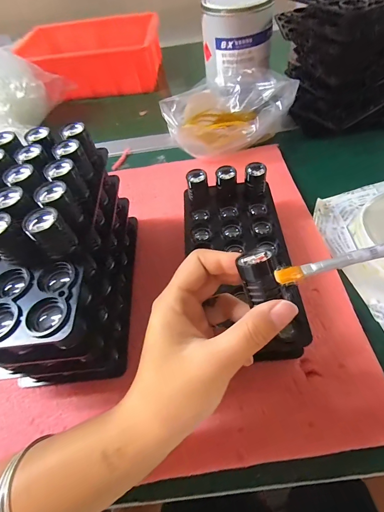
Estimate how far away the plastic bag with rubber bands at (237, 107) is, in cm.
40.6
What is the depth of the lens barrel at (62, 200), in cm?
20.7
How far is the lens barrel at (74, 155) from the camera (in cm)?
23.3
